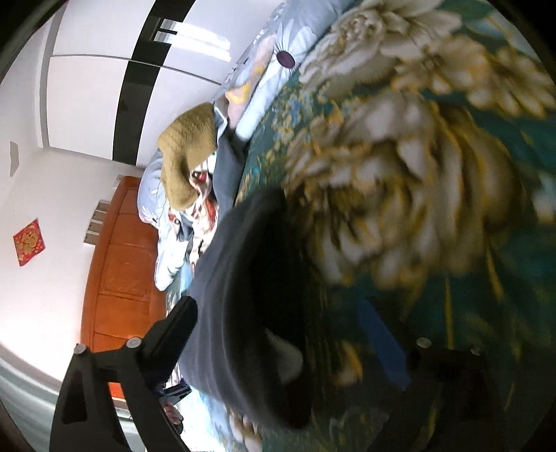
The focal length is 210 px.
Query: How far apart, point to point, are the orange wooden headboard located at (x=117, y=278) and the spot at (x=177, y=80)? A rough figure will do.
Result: 146 centimetres
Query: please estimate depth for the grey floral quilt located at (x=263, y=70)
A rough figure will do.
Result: 30 centimetres
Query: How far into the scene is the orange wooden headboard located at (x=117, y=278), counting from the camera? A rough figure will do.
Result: 111 centimetres
